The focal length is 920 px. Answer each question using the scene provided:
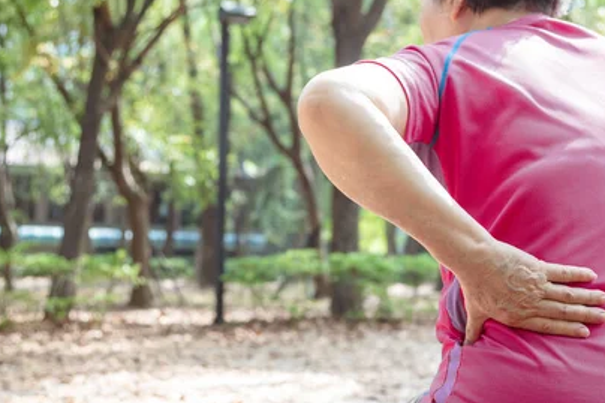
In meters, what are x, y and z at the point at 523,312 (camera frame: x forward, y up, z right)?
(1.52, -0.19, 0.37)

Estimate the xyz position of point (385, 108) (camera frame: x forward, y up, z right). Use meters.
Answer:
(1.52, 0.15, 0.14)

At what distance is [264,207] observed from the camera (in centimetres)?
2900

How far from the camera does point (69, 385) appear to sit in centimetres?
780

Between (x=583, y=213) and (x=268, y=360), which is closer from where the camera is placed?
(x=583, y=213)

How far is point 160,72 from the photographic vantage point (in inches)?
931

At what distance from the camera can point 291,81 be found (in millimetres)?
18914

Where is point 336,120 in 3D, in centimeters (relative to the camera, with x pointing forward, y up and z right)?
(150, 13, 6)

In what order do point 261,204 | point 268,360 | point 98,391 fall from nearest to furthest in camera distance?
point 98,391, point 268,360, point 261,204

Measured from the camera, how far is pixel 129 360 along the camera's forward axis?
9508mm

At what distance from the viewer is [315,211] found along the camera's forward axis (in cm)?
1901

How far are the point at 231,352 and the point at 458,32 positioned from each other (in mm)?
8554

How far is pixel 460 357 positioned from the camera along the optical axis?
5.23 ft

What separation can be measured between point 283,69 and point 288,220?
4.97 meters

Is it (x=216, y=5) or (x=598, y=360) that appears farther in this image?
(x=216, y=5)

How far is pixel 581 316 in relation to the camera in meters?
1.48

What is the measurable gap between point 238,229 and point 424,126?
3033cm

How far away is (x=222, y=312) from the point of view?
12.8 metres

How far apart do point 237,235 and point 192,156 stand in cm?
1224

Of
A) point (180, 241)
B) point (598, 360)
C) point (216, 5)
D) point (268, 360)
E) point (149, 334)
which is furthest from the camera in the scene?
point (180, 241)

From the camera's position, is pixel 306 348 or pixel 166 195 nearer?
pixel 306 348

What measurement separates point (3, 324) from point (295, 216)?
17.8 meters

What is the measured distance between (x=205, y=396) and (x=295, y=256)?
6251 millimetres
